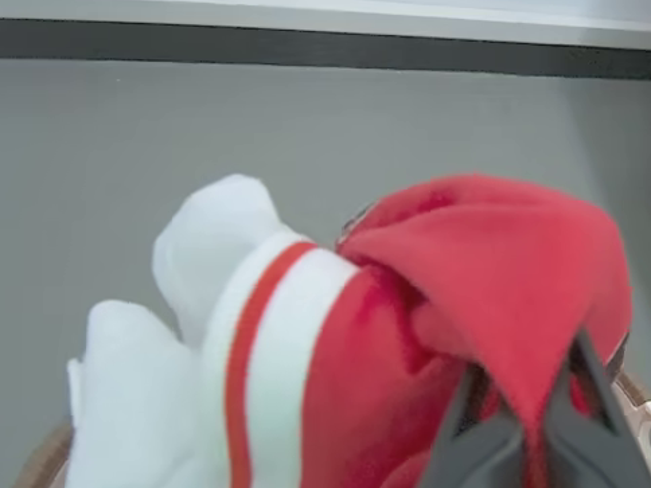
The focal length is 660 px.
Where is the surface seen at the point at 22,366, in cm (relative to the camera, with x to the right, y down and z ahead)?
(-17.6, 7.4, 45.5)

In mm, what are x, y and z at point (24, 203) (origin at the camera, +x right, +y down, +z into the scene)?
(-196, -27, 512)

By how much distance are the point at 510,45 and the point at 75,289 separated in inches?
16.28

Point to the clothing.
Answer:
(476, 281)

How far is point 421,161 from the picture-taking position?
1.814ft

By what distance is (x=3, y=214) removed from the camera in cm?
50.7

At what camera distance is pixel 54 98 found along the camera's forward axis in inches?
22.06

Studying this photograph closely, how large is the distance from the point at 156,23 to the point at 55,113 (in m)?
0.100

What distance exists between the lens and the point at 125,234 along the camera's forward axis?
50.4 cm

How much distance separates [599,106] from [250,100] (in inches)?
12.72

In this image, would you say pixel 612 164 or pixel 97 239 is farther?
pixel 612 164

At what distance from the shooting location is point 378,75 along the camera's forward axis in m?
0.601

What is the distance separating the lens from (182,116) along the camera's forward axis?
0.560m

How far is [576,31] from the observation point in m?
0.591

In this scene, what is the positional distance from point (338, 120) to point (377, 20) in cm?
9.4

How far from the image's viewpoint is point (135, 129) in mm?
550
